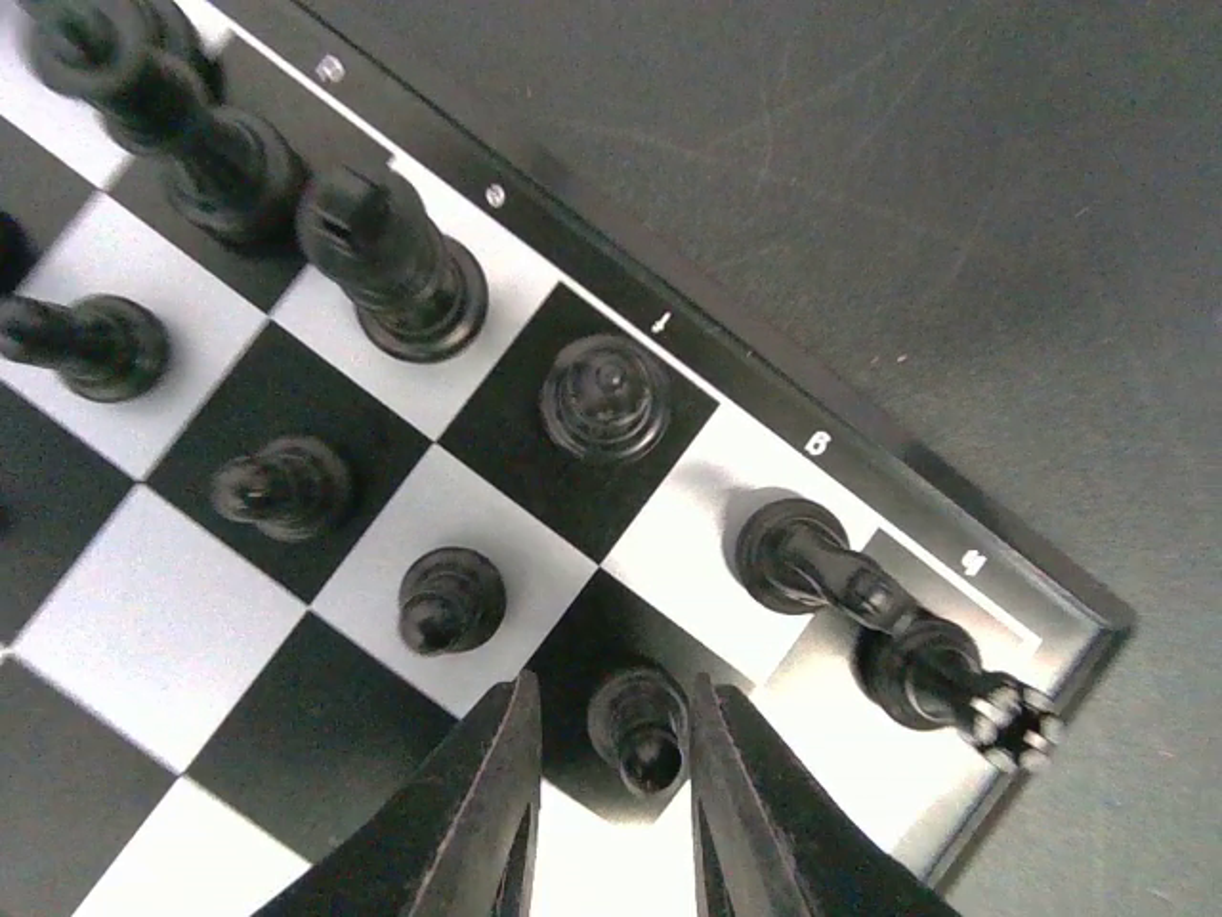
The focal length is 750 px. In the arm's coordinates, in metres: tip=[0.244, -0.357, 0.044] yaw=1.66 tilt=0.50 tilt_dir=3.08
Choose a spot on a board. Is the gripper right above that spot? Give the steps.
Board: at (218, 702)
Where the gripper would land: (613, 703)
Gap right in the picture ≈ -0.058 m
Gap up in the picture ≈ -0.003 m
Picture right, in the arm's axes = (cos(yaw), sin(yaw)) = (cos(1.66), sin(1.66)) = (-0.089, 0.996)
Picture up, in the arm's axes = (-sin(yaw), cos(yaw)) = (-0.996, -0.089)
Move = gap right * picture right + gap up * picture up = -0.058 * (-0.089, 0.996) + (-0.003) * (-0.996, -0.089) = (0.008, -0.058) m
Goal = tip + move = (0.244, -0.357) + (0.008, -0.058) = (0.252, -0.415) m
Length of the move = sqrt(0.008^2 + (-0.058)^2) = 0.059 m
Lined up (within 0.02 m)? 0.059 >= 0.02, so no
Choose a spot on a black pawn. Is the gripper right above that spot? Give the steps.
Black pawn: at (104, 342)
Where the gripper would land: (613, 703)
Gap right in the picture ≈ -0.070 m
Gap up in the picture ≈ 0.049 m
Picture right, in the arm's axes = (cos(yaw), sin(yaw)) = (cos(1.66), sin(1.66)) = (-0.089, 0.996)
Picture up, in the arm's axes = (-sin(yaw), cos(yaw)) = (-0.996, -0.089)
Move = gap right * picture right + gap up * picture up = -0.070 * (-0.089, 0.996) + 0.049 * (-0.996, -0.089) = (-0.043, -0.074) m
Goal = tip + move = (0.244, -0.357) + (-0.043, -0.074) = (0.201, -0.431) m
Length of the move = sqrt((-0.043)^2 + (-0.074)^2) = 0.086 m
Lined up (within 0.02 m)? 0.086 >= 0.02, so no
